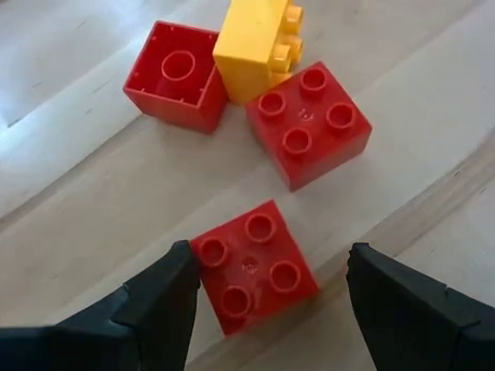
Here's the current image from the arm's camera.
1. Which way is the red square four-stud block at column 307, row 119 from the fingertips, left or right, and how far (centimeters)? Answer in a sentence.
Measured left/right from the fingertips, the red square four-stud block at column 307, row 119 sits 1.2 centimetres right.
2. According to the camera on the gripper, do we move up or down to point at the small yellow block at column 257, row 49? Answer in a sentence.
To be aimed dead at the small yellow block at column 257, row 49, I should move in my camera view up.
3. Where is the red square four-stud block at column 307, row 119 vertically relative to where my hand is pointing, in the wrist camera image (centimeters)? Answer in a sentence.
In the wrist view, the vertical jog that puts the tool tip in line with the red square four-stud block at column 307, row 119 is 4.0 centimetres up.
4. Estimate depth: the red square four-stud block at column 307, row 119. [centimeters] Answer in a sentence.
The range from the camera to the red square four-stud block at column 307, row 119 is 11.6 centimetres.
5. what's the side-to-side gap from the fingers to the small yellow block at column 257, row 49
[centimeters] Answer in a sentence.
The horizontal offset in the image from the tool tip to the small yellow block at column 257, row 49 is 0.5 centimetres left.
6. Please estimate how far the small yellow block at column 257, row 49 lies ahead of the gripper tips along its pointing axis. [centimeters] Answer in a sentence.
Depth-wise, along the approach, the small yellow block at column 257, row 49 lies in front of the fingers by 2.5 centimetres.
